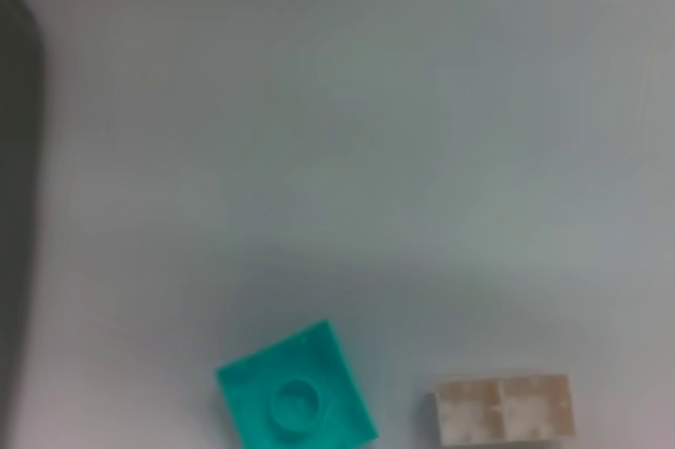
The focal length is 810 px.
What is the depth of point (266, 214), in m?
0.22
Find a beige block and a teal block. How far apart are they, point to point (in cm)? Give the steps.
Beige block: pixel (517, 408), depth ≈ 19.4 cm
Teal block: pixel (297, 410), depth ≈ 20.3 cm
Offset across the image ≈ 5.3 cm
Depth offset = 20.3 - 19.4 = 0.9 cm
Distance = √(offset across the image² + depth offset²) = √(5.3² + 0.9²) = 5.4 cm
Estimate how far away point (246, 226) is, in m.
0.22
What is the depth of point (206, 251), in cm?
22.2
